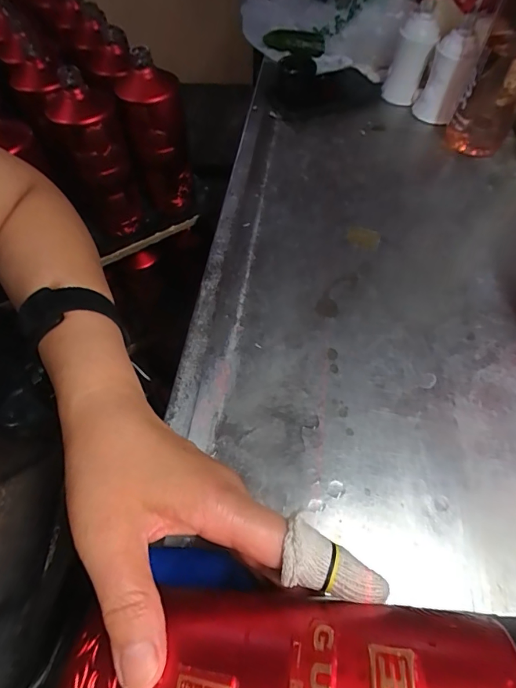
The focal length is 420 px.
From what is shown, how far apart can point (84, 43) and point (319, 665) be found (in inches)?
31.68

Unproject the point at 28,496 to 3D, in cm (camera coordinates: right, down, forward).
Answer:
(-14.8, 9.8, 26.9)

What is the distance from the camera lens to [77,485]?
0.612 feet

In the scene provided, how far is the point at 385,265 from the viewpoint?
0.468 meters

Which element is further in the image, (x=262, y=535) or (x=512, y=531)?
(x=512, y=531)

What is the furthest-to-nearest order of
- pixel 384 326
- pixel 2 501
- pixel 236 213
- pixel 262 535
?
pixel 236 213, pixel 384 326, pixel 2 501, pixel 262 535

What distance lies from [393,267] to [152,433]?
354 mm

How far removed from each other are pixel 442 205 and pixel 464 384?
0.921 feet

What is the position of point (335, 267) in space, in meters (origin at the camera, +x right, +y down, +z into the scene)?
(0.084, -0.083, 0.450)

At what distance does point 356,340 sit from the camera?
1.302 ft

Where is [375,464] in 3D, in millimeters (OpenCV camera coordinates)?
(92, 95, 328)

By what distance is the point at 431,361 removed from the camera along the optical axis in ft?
1.257

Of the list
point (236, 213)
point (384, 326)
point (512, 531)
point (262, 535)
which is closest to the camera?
point (262, 535)

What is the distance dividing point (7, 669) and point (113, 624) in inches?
5.20

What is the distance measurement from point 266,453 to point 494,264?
0.353m

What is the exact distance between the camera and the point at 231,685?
0.156 meters

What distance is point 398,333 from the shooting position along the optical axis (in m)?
0.405

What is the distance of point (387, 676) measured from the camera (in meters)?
0.150

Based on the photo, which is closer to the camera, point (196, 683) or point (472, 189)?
point (196, 683)

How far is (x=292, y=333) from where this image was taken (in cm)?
39.6

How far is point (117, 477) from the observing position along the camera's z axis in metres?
0.188

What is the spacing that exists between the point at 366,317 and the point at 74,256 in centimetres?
26.7

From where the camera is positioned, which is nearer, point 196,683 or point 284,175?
point 196,683
